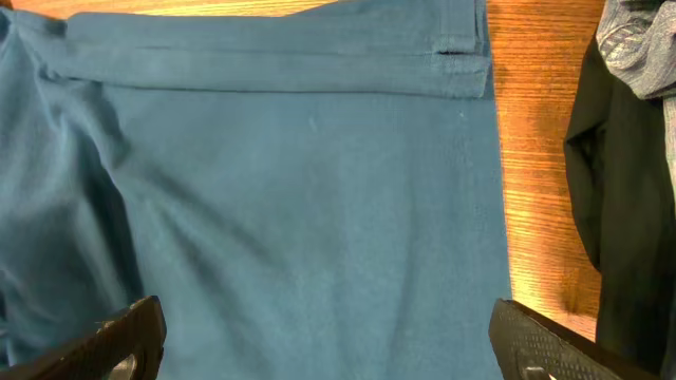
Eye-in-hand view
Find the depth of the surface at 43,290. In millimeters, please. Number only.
349
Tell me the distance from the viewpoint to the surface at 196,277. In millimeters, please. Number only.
301
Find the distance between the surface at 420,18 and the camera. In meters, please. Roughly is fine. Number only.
0.24
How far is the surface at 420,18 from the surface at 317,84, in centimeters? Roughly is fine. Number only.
9
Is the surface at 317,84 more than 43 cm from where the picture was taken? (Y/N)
N.
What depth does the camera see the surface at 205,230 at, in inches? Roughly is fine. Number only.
12
